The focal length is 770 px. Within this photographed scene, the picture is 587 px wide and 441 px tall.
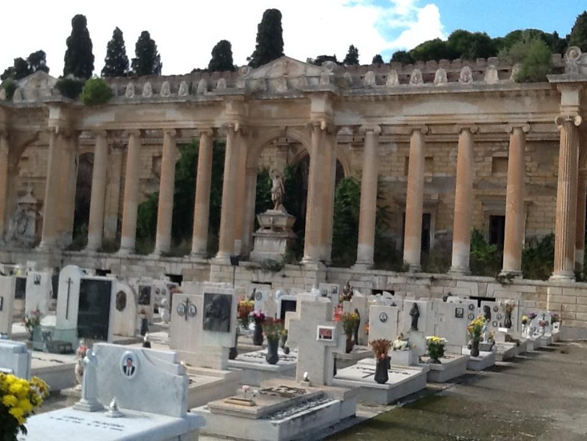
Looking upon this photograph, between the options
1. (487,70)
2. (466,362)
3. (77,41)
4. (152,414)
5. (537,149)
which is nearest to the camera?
(152,414)

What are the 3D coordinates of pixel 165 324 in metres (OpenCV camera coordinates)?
(-3.35, 2.71, 20.11)

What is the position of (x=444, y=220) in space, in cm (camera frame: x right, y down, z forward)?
(722, 1, 3662)

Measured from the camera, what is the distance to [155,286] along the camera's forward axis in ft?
78.5

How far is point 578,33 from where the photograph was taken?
49.4 m

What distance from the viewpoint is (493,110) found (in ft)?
89.5

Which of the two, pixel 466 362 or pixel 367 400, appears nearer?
pixel 367 400

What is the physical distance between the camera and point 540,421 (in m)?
10.8

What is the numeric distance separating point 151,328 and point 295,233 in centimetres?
1434

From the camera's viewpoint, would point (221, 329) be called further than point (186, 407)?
Yes

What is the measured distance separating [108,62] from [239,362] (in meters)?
50.3

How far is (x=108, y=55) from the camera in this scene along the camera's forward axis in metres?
59.5

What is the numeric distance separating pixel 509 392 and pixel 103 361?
26.8ft

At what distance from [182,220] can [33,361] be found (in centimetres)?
2504

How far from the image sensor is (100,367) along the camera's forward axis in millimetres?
7629

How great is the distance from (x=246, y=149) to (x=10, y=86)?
41.9ft

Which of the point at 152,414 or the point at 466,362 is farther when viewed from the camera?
the point at 466,362

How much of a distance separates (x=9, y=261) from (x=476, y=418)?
2747 centimetres

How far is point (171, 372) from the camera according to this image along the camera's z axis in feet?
24.2

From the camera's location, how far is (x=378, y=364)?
39.3 ft

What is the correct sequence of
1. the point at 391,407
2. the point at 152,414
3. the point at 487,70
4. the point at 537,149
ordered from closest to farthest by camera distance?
the point at 152,414
the point at 391,407
the point at 487,70
the point at 537,149

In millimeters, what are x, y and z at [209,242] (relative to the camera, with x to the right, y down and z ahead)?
(-3770, 973, 34438)

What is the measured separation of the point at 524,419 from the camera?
35.8 feet
